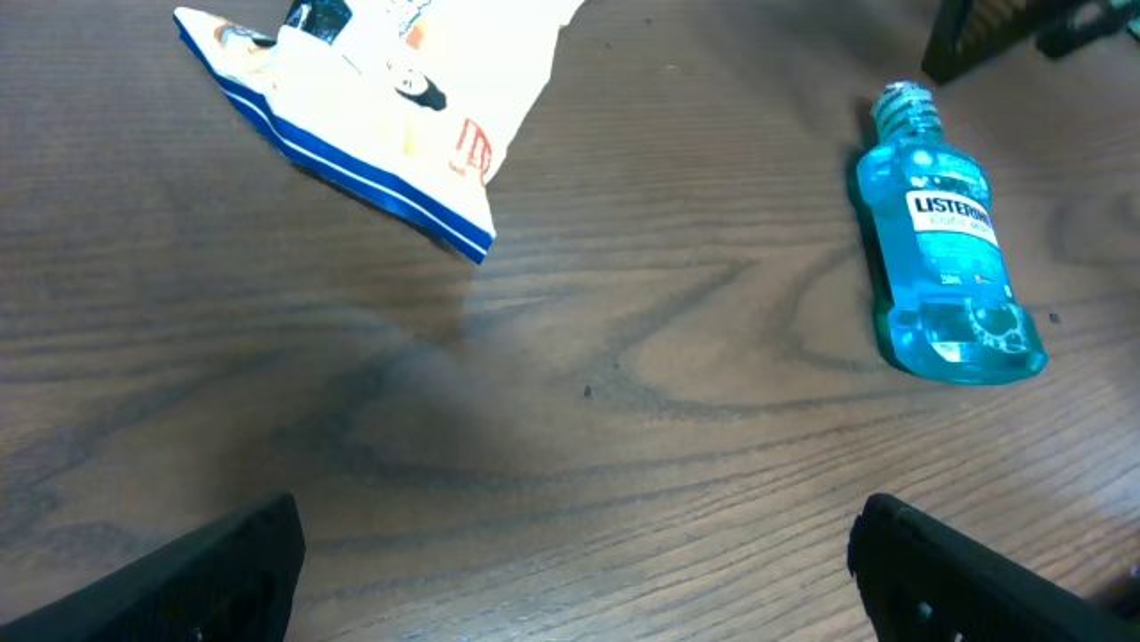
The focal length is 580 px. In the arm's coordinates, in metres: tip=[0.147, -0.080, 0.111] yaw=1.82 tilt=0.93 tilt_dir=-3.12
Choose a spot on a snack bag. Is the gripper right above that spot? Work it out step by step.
Snack bag: at (389, 88)
Going straight down, the gripper lands at: (471, 560)
Offset right in the picture ≈ -0.049 m
Offset up in the picture ≈ 0.153 m
Picture right, in the arm's axes = (cos(yaw), sin(yaw)) = (cos(1.82), sin(1.82)) = (-0.247, 0.969)
Picture up, in the arm's axes = (-sin(yaw), cos(yaw)) = (-0.969, -0.247)
Move = offset right × picture right + offset up × picture up = -0.049 × (-0.247, 0.969) + 0.153 × (-0.969, -0.247) = (-0.136, -0.085) m
Goal = tip + move = (0.147, -0.080) + (-0.136, -0.085) = (0.011, -0.165) m
Length of the move = √((-0.136)² + (-0.085)²) = 0.160 m
Lined up (within 0.02 m)? 0.160 ≥ 0.02, so no
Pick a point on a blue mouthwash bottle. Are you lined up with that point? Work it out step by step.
Blue mouthwash bottle: at (955, 327)
Going straight down, the gripper lands at: (471, 560)
Offset right in the picture ≈ 0.214 m
Offset up in the picture ≈ 0.103 m
Picture right, in the arm's axes = (cos(yaw), sin(yaw)) = (cos(1.82), sin(1.82)) = (-0.247, 0.969)
Picture up, in the arm's axes = (-sin(yaw), cos(yaw)) = (-0.969, -0.247)
Move = offset right × picture right + offset up × picture up = 0.214 × (-0.247, 0.969) + 0.103 × (-0.969, -0.247) = (-0.153, 0.182) m
Goal = tip + move = (0.147, -0.080) + (-0.153, 0.182) = (-0.006, 0.102) m
Length of the move = √((-0.153)² + 0.182²) = 0.238 m
Lined up (within 0.02 m)? 0.238 ≥ 0.02, so no
